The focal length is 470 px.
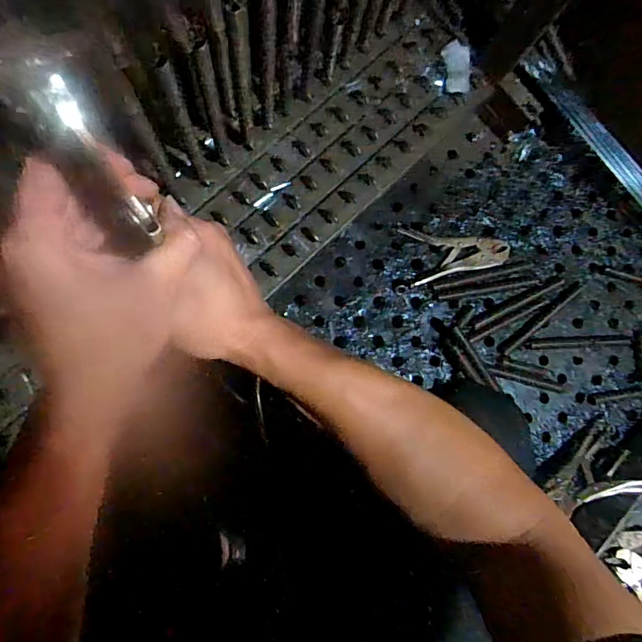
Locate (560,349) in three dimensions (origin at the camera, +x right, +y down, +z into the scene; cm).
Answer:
(47.1, 5.6, 89.5)

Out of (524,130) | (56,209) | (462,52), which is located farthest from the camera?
(524,130)

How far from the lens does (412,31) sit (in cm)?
81.0

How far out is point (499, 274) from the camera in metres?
0.888

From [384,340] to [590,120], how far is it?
1.842 ft

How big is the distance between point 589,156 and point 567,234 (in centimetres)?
15.6

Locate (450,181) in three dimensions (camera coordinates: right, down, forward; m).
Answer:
(0.245, -0.263, 0.877)

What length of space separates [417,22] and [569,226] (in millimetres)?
466

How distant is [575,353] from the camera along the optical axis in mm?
899

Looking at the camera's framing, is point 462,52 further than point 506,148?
No

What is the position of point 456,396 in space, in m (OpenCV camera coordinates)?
(0.251, 0.140, 0.847)

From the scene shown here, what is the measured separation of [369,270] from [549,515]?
1.961 feet

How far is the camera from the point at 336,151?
0.772 m

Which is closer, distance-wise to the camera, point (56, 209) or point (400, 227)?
point (56, 209)

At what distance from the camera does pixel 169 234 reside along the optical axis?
0.274 m

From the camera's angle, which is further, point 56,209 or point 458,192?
point 458,192

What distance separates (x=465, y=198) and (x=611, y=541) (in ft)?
2.293

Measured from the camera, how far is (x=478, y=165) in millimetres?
894

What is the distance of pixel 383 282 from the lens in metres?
0.864

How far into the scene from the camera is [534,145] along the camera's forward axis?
2.985 feet

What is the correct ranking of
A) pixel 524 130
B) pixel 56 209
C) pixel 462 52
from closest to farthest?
pixel 56 209
pixel 462 52
pixel 524 130

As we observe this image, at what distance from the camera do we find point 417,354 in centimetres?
85.5

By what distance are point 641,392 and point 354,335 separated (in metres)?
0.577
